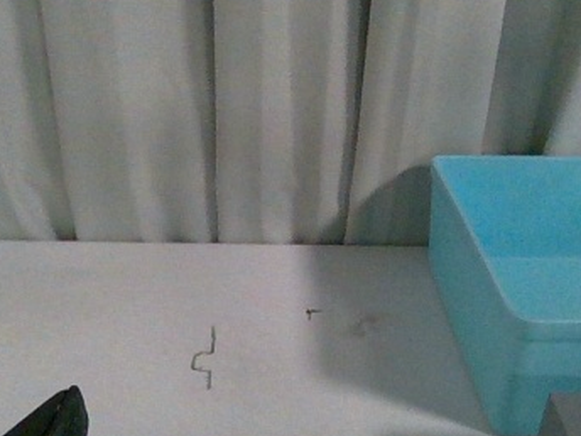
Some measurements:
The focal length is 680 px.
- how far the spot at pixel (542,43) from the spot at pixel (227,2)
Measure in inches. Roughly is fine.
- 10 in
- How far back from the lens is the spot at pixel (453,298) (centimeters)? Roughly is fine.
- 52 cm
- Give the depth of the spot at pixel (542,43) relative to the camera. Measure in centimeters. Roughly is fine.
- 56 cm
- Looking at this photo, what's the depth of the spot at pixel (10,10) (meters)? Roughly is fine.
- 0.53 m
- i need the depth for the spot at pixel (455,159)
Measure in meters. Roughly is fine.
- 0.58 m
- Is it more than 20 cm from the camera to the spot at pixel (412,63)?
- yep
